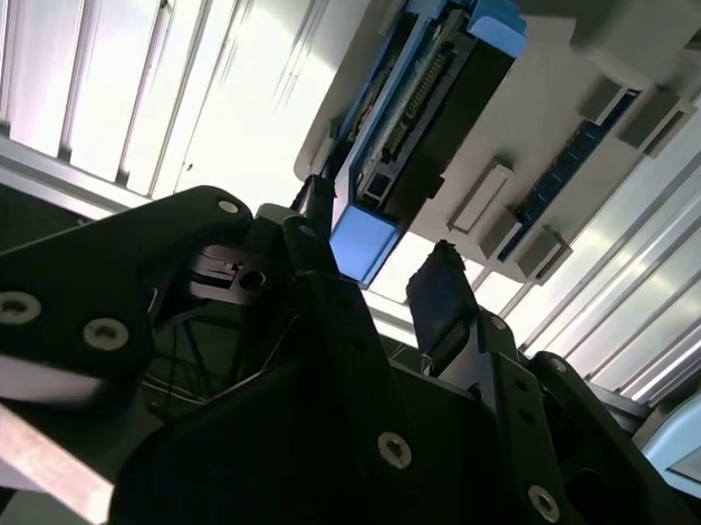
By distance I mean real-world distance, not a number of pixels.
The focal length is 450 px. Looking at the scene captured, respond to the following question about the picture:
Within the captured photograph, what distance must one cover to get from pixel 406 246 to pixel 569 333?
0.581ft

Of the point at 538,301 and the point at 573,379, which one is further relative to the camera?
the point at 538,301

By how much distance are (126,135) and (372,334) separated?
28.7 cm

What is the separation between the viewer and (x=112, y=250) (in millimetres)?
76

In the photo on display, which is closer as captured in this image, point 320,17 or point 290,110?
point 320,17

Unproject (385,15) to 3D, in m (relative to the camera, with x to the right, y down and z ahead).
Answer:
(0.021, -0.147, 0.259)

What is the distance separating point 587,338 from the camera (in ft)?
1.305

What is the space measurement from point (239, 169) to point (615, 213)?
0.283 meters

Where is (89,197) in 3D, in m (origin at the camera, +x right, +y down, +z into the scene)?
(-0.192, -0.048, 0.324)

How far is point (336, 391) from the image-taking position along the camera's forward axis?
7.0cm

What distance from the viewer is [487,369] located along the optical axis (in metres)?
0.098

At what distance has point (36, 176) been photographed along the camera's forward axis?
314 mm

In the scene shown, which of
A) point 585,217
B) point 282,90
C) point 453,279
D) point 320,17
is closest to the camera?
point 453,279

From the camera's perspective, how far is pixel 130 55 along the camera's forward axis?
276mm

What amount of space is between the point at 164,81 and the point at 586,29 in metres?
0.246

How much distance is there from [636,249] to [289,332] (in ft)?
1.161

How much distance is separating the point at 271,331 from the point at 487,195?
0.245m

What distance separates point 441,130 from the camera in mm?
145

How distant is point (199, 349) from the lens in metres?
1.363

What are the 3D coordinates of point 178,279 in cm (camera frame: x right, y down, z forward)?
(-3.7, 0.4, 9.6)

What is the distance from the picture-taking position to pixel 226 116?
0.970 ft

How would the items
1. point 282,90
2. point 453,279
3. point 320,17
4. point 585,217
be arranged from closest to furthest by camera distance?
point 453,279, point 320,17, point 282,90, point 585,217

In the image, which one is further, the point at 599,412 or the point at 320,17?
the point at 320,17
